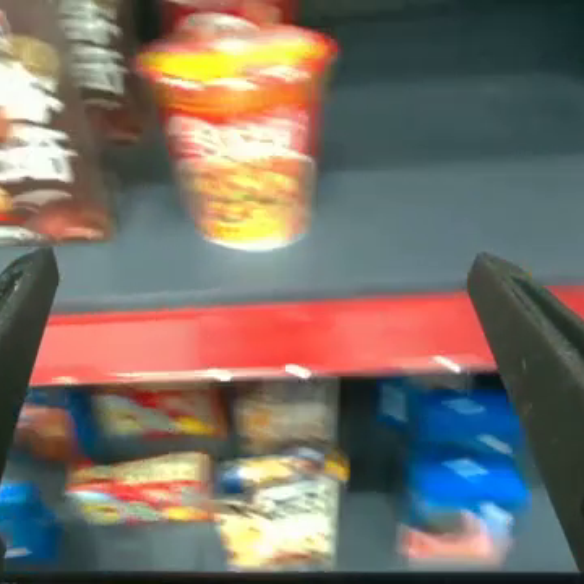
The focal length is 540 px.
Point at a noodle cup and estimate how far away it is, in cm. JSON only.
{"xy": [237, 83], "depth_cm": 24.5}
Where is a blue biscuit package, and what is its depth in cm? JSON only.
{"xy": [23, 519], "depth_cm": 59.1}
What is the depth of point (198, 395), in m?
0.64
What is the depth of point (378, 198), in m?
0.35
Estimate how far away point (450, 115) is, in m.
0.43
